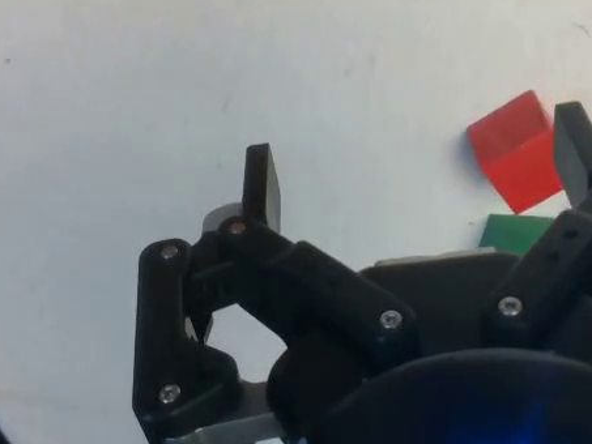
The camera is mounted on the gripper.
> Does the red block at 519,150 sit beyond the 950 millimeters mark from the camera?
nope
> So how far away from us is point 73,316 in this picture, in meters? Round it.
0.65
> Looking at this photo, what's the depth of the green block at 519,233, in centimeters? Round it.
57
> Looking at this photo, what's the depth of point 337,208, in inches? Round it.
23
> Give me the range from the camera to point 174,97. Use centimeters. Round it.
52
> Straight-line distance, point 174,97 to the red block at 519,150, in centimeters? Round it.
22
